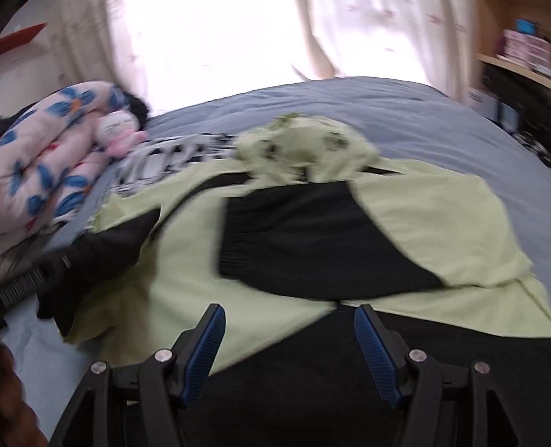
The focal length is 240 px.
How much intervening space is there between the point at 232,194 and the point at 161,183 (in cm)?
13.4

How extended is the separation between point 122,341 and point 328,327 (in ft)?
0.732

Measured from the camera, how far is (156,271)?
258 mm

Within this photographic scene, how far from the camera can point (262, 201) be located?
31.2 cm

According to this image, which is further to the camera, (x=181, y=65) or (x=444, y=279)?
(x=181, y=65)

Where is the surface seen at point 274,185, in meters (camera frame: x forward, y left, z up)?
(0.365, 0.002, 0.059)

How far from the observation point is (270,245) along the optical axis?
0.914 feet

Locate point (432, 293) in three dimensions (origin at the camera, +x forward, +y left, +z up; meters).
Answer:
(0.194, -0.157, -0.067)

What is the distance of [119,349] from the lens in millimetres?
198

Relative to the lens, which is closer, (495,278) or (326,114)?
(495,278)

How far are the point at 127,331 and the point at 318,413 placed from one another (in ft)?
0.702

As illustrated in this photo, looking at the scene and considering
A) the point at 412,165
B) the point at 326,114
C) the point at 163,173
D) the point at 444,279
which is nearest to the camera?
the point at 444,279

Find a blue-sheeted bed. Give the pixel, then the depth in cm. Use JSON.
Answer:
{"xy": [427, 116], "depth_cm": 53.1}

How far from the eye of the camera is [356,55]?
91.6 cm

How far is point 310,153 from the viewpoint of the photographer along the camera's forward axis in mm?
396

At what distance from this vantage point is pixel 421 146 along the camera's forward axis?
1.371 feet

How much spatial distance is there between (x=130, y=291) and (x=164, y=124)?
33.95 inches

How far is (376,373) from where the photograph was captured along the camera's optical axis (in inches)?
2.85
